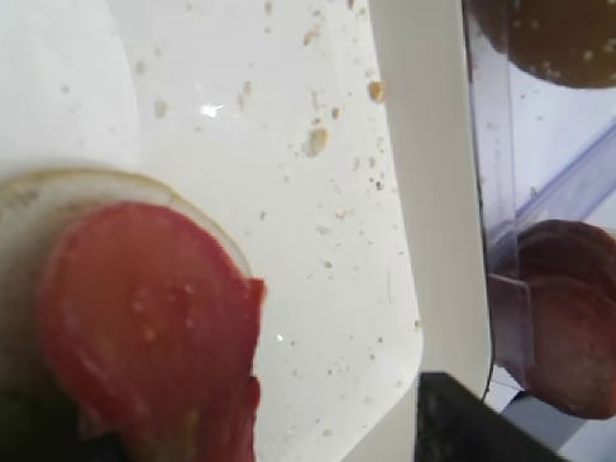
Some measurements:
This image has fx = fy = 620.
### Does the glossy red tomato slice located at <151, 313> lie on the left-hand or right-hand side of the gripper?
Left.

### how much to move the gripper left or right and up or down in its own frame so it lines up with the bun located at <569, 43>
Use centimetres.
7.4 cm right, 6.7 cm up.

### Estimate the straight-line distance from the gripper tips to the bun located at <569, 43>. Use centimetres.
12.2 cm.

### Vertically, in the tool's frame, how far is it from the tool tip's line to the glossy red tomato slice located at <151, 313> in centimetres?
2.6 cm up.

